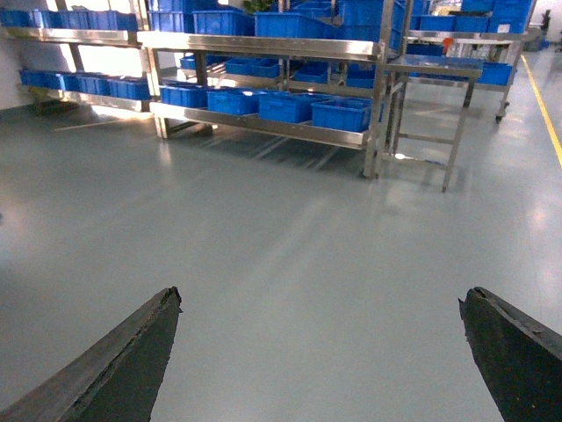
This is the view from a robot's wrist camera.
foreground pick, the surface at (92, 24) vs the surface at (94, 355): surface at (94, 355)
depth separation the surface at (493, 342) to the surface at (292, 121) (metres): 2.42
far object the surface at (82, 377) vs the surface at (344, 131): surface at (344, 131)
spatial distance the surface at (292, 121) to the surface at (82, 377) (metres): 2.54
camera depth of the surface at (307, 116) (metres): 2.64
